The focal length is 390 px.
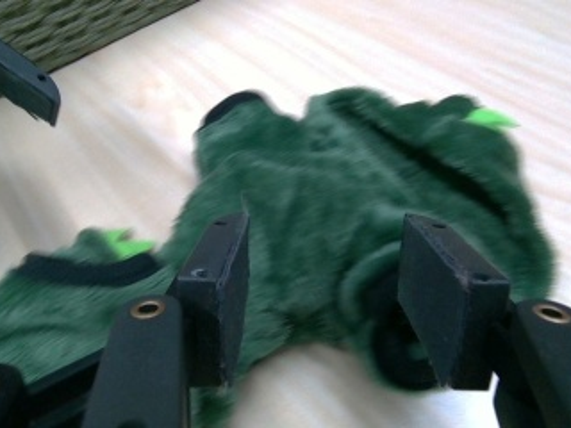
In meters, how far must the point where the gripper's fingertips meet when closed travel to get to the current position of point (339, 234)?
0.03

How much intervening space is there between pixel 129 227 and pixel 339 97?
0.14 m

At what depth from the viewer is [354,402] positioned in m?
0.15

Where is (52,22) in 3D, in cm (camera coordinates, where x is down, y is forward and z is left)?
(-13.8, 27.6, 16.7)

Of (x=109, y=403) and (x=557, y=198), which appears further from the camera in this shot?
(x=557, y=198)

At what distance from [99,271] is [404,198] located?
12.3 cm

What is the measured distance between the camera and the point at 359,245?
0.442ft

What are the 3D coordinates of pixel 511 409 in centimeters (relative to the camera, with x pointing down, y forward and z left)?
(3.3, 6.4, -3.8)

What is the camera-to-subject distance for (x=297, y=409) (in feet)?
0.50

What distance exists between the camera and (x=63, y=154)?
0.808 feet

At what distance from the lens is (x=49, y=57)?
0.29 meters

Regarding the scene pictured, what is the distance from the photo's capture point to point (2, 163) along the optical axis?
0.25m

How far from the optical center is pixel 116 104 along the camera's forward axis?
0.27 metres

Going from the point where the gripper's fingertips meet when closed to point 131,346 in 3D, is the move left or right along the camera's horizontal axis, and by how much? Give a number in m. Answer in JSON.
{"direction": "left", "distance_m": 0.032}

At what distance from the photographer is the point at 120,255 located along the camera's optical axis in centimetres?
18.3

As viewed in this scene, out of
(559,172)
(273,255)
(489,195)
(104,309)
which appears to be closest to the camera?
(104,309)

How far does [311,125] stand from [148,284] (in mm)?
112

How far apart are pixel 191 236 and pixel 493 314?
0.11 meters

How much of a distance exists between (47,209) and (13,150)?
0.210ft

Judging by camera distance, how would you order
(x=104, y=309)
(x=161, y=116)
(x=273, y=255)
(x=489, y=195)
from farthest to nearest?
(x=161, y=116) > (x=489, y=195) > (x=273, y=255) > (x=104, y=309)

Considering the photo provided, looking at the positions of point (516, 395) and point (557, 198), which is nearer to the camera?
point (516, 395)

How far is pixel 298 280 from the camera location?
143 millimetres

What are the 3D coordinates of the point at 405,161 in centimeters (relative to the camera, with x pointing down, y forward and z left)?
(-2.6, 19.5, -6.1)

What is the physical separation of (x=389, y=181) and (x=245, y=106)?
81 millimetres

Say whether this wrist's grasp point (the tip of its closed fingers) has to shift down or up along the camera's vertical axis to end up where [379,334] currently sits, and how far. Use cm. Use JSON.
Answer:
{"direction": "down", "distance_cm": 3.1}

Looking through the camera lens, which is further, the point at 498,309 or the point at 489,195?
the point at 489,195

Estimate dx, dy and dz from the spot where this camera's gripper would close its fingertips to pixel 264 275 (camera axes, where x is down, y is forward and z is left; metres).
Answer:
(0.017, 0.035, 0.017)
